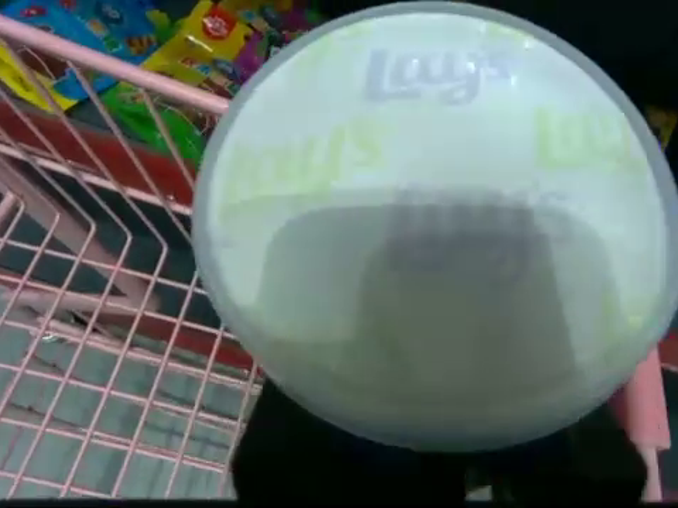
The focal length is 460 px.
| point column 219, row 51 z-depth | 46.6 cm |
| point column 675, row 113 distance from viewpoint | 48.0 cm |
| Euclidean distance point column 158, row 50 to point column 219, row 51 | 5.6 cm |
